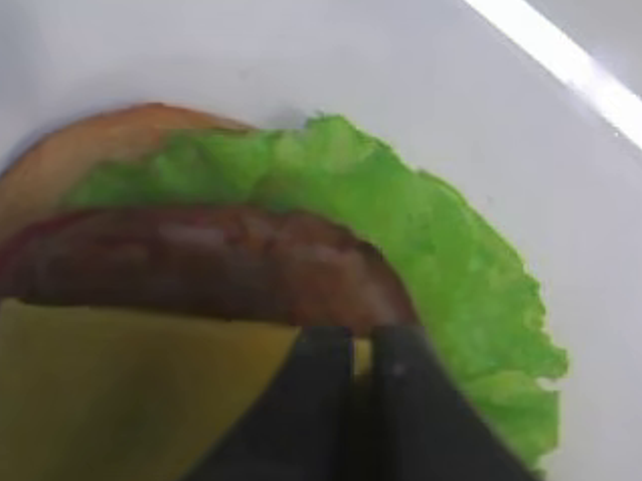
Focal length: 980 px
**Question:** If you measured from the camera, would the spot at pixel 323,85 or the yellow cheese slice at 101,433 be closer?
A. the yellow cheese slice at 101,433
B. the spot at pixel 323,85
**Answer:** A.

